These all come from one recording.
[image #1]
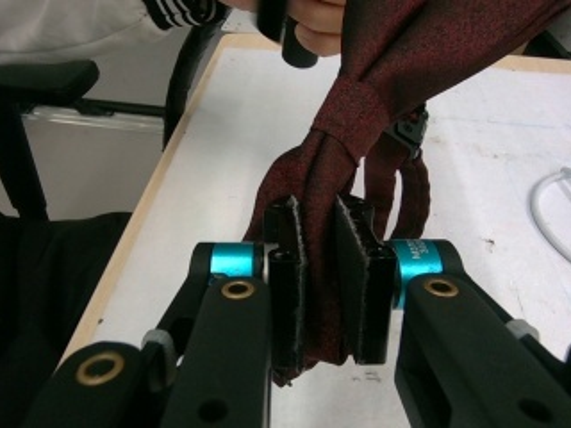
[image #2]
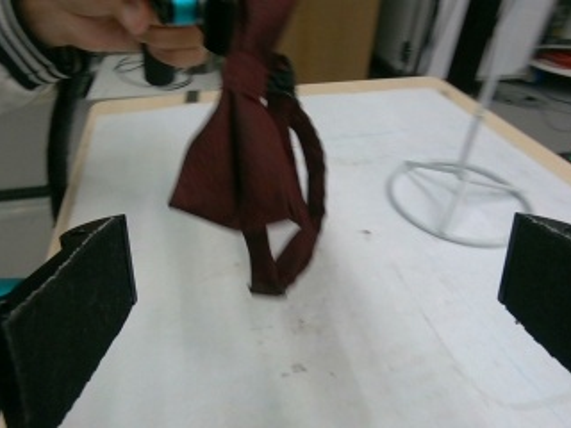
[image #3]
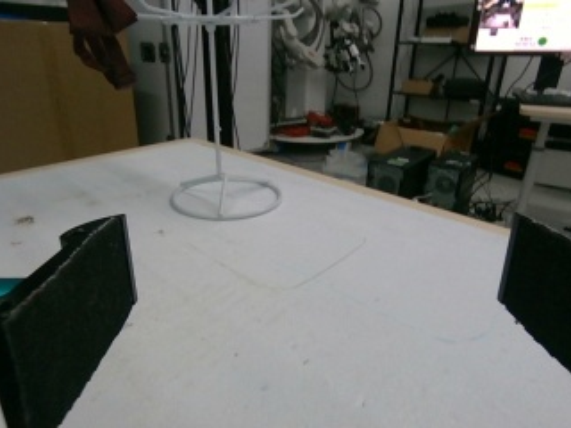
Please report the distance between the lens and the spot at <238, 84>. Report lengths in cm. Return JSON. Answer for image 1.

{"answer_cm": 44.0}

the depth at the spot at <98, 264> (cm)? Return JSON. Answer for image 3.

{"answer_cm": 7.3}

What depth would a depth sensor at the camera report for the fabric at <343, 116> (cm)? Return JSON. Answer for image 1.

{"answer_cm": 8.6}

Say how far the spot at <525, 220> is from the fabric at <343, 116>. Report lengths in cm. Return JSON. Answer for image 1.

{"answer_cm": 28.7}

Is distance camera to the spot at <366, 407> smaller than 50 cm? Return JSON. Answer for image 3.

{"answer": true}

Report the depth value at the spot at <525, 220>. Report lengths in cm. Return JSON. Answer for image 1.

{"answer_cm": 31.0}

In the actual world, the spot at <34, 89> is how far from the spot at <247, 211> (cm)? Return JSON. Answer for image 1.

{"answer_cm": 27.7}

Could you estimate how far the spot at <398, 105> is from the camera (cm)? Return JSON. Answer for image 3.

{"answer_cm": 325.9}

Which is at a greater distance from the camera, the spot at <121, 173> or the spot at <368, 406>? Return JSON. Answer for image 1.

{"answer": "spot at <121, 173>"}

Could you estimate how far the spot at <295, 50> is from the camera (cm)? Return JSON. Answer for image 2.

{"answer_cm": 174.9}

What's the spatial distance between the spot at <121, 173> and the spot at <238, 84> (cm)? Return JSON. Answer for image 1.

{"answer_cm": 93.2}

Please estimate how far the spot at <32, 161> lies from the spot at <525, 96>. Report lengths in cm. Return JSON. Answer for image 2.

{"answer_cm": 263.1}

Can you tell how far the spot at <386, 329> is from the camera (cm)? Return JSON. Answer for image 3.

{"answer_cm": 27.3}

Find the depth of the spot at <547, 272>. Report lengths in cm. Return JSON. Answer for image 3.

{"answer_cm": 7.5}

